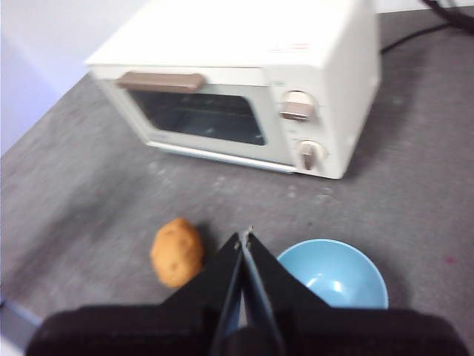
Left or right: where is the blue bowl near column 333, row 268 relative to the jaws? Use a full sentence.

Relative to my fingers, the blue bowl near column 333, row 268 is on my right.

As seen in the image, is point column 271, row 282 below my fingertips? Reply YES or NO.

YES.

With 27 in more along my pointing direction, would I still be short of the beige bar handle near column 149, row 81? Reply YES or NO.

NO

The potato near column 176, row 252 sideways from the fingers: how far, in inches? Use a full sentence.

Compared with the fingertips, the potato near column 176, row 252 sits off to the side by 3 in to the left.

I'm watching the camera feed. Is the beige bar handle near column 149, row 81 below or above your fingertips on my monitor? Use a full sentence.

In the picture, the beige bar handle near column 149, row 81 is above the fingertips.

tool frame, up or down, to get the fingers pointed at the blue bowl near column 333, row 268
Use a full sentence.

In gripper coordinates, pointing straight at the blue bowl near column 333, row 268 requires the gripper to move down.

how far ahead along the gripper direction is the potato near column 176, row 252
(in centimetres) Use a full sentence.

Only counting the approach direction, the potato near column 176, row 252 is forward of the fingertip plane by 24 cm.

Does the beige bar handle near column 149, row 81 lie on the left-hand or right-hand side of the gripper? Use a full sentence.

To line up with the beige bar handle near column 149, row 81, the gripper must shift left.

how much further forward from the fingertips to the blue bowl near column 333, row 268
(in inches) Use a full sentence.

In the pointing direction, the distance still to close between the jaws and the blue bowl near column 333, row 268 is 8 in.

